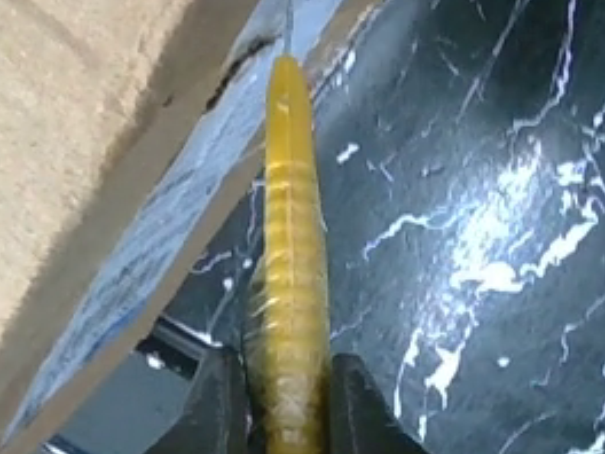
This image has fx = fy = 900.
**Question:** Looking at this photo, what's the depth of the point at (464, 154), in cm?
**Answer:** 28.1 centimetres

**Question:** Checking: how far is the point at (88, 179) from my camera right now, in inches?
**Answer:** 4.7 inches

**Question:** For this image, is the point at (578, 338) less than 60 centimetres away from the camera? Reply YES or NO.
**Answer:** YES

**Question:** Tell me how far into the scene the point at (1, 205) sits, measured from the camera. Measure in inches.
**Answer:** 4.8 inches

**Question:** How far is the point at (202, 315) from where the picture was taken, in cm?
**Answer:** 32.8 centimetres

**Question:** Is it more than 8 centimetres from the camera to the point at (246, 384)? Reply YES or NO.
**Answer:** YES

